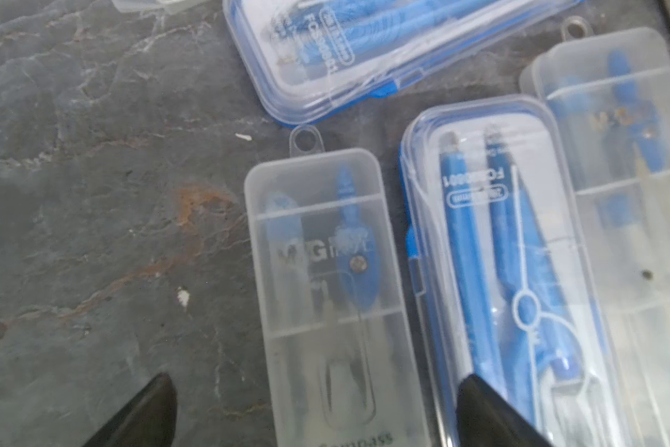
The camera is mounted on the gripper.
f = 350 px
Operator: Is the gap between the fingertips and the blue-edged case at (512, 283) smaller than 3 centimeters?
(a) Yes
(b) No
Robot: (b)
